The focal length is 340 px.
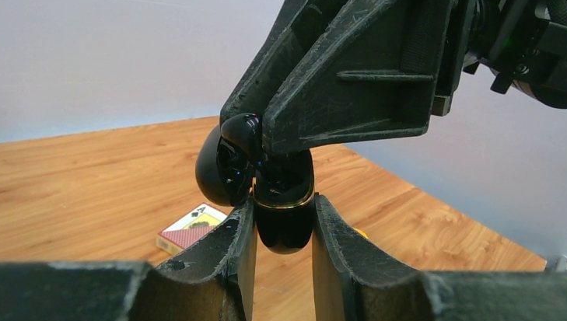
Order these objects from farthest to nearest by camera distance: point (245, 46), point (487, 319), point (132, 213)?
point (245, 46)
point (132, 213)
point (487, 319)

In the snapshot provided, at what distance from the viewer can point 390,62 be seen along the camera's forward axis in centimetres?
13.1

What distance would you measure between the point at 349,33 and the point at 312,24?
0.031 metres

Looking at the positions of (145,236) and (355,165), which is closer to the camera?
(145,236)

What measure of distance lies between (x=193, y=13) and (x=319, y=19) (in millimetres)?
621

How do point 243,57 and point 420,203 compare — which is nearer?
point 420,203

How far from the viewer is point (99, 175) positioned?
520 mm

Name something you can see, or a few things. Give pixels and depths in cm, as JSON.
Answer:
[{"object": "card box", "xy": [190, 226], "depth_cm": 43.4}, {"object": "charging case", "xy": [285, 222], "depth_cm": 10.9}]

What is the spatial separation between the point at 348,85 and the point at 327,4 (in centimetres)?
4.5

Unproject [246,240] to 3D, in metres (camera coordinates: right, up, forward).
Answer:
(-0.010, -0.022, 0.094)

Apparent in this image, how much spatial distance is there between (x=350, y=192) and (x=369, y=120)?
521mm

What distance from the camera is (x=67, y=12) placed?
1.754 ft

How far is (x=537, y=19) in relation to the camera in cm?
17.4

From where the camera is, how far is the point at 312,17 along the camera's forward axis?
0.444ft

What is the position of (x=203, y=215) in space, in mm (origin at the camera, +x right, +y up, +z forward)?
(-108, -75, 458)

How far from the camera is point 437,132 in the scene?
0.703 m

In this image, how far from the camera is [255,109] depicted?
122mm

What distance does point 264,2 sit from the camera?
783mm
